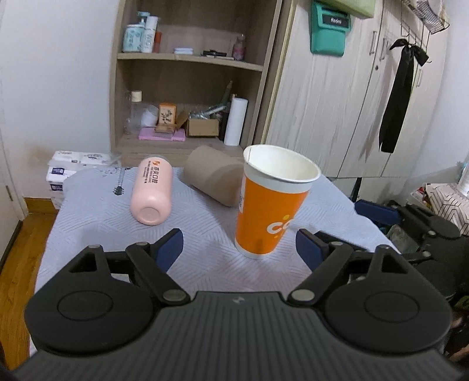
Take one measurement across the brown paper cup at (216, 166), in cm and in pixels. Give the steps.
True size ≈ 7.8 cm
Edges: (207, 194), (222, 151)
Apparent size = √((222 - 207)² + (194 - 151)²) = 46 px
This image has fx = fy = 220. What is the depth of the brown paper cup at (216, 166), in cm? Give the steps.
Distance from the camera = focal length · true size / apparent size = 220 · 7.8 / 46 = 37.3 cm
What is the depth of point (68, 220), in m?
0.258
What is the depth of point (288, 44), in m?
0.558
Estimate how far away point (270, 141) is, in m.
0.726
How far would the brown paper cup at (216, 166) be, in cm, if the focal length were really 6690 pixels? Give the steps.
Distance from the camera = focal length · true size / apparent size = 6690 · 7.8 / 46 = 1134.4 cm
